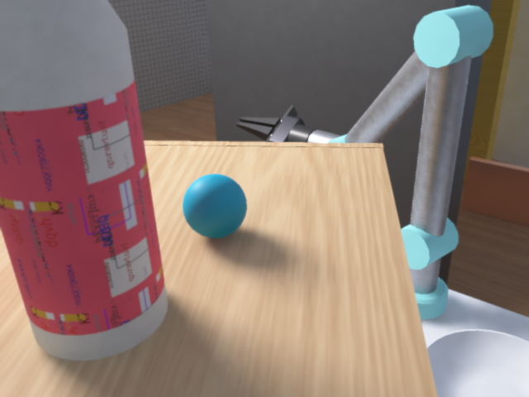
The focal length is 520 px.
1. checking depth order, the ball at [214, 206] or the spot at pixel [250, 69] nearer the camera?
The ball at [214, 206]
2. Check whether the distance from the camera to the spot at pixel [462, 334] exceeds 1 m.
No
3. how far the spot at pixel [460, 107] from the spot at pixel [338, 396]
About 0.478 m
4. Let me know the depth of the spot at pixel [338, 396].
About 0.216 m
